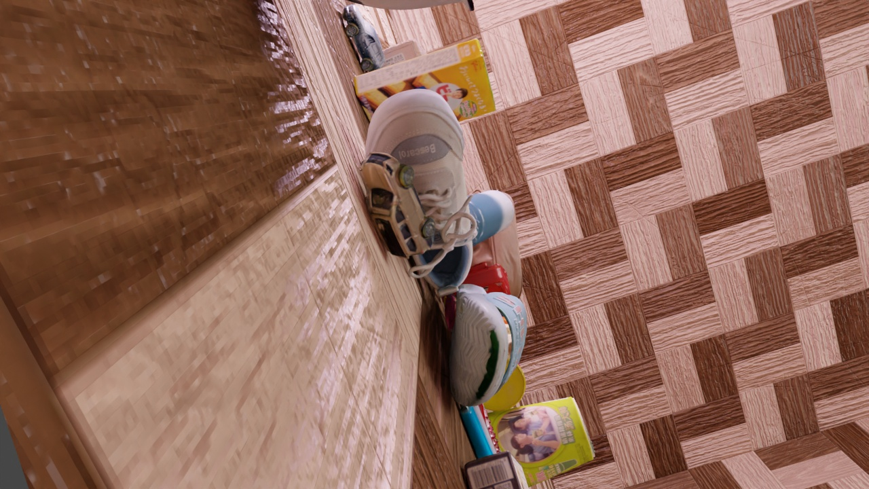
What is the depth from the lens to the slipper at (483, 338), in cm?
64.4
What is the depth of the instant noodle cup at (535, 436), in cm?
79.1
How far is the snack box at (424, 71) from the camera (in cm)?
68.5
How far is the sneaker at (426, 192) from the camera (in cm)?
57.5
